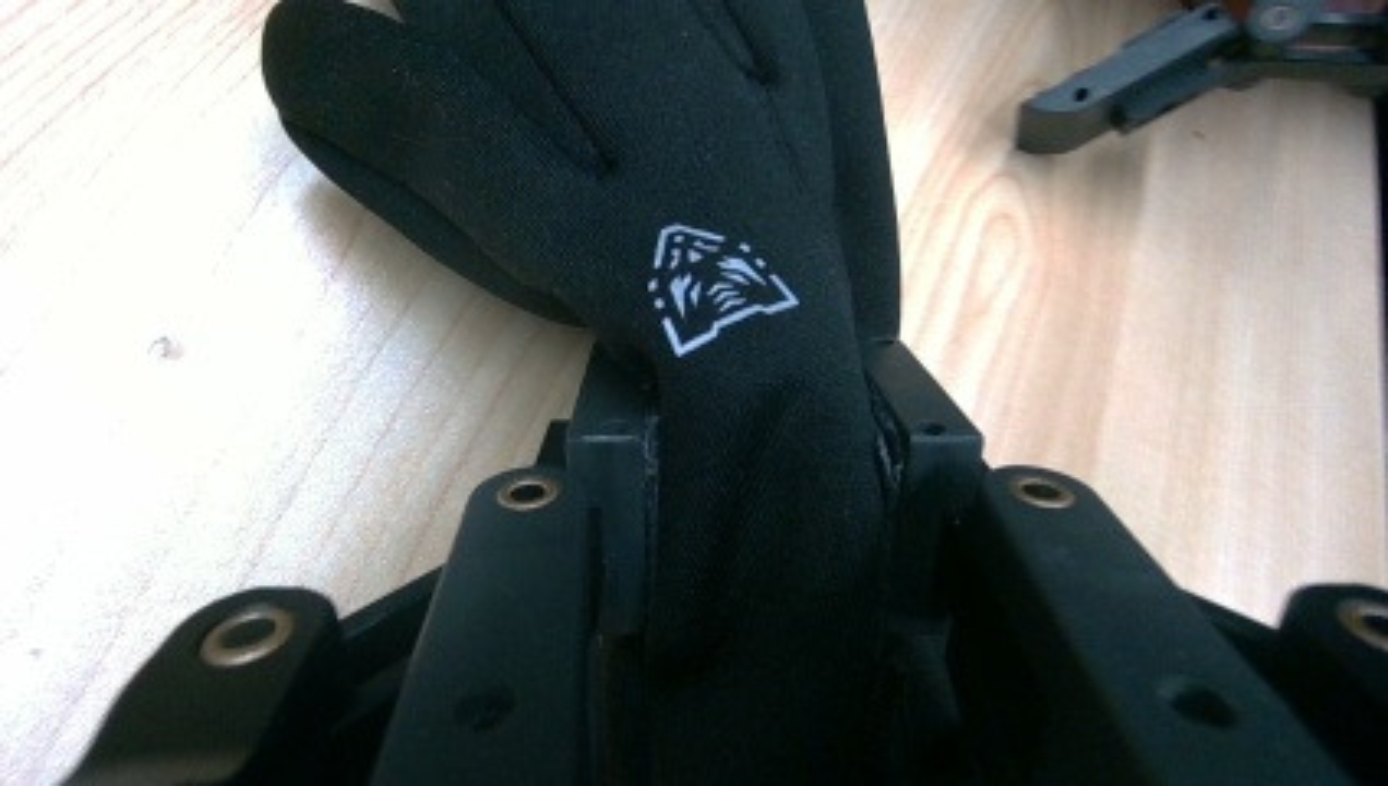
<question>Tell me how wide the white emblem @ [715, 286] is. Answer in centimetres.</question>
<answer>1.4 cm.</answer>
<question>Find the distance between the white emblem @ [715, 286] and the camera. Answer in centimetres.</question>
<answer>8.6 cm.</answer>
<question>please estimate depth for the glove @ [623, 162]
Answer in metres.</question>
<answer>0.091 m.</answer>
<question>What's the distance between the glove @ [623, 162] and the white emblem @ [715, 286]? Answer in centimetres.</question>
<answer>2.1 cm.</answer>
